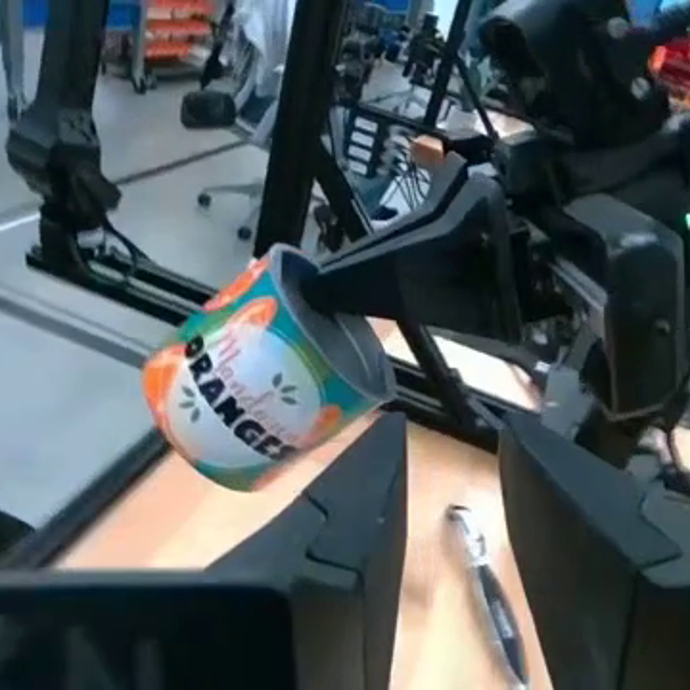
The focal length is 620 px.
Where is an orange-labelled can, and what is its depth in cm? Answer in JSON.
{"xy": [252, 391], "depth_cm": 18.7}
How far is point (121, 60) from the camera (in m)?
3.834
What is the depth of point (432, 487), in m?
0.551
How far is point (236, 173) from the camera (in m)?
3.432
